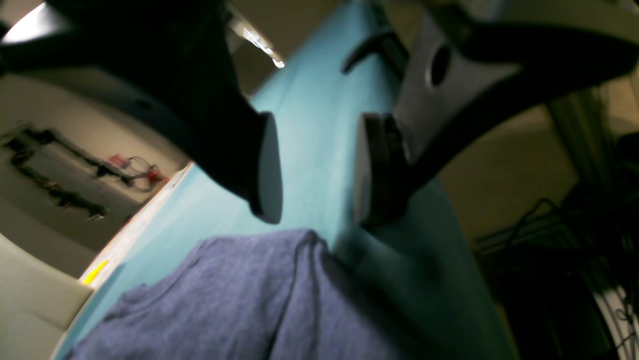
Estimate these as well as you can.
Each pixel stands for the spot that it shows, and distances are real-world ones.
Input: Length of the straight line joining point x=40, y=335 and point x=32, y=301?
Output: 0.067 m.
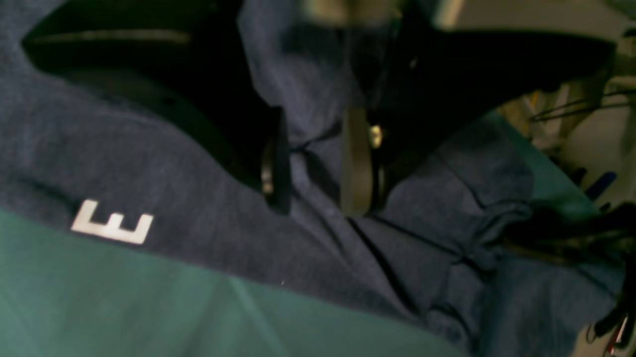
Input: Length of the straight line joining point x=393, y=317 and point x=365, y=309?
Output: 0.040 m.
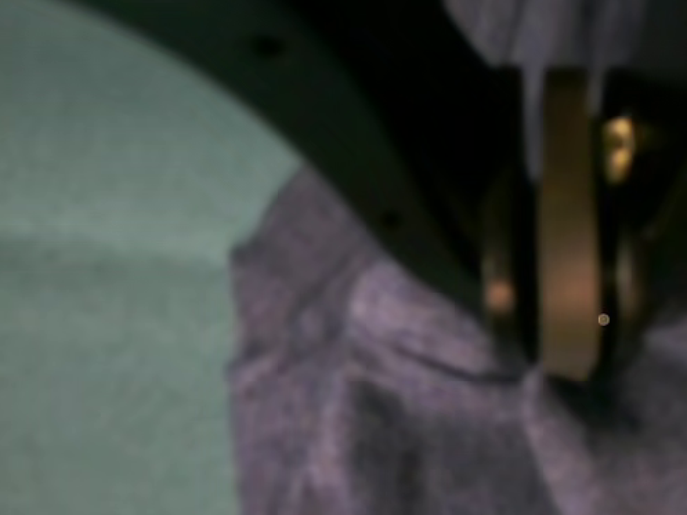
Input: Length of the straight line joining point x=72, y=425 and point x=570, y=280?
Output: 0.111 m.
